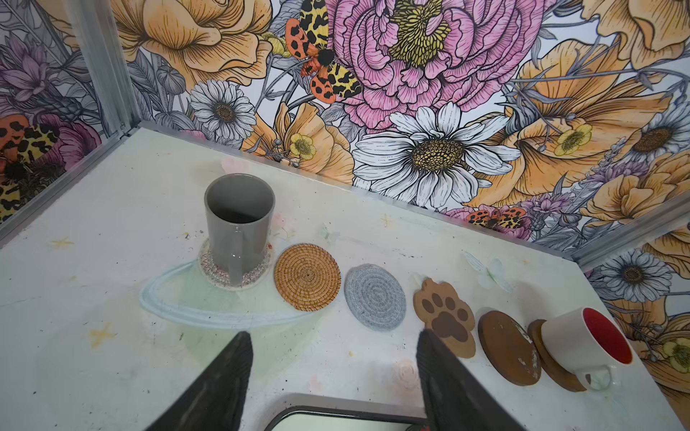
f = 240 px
Input: can u tell if the grey mug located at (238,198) is left or right of gripper
Output: Left.
Input: What advance is still needed to bring the fingertips level with the grey mug?
Output: Something like 243mm.
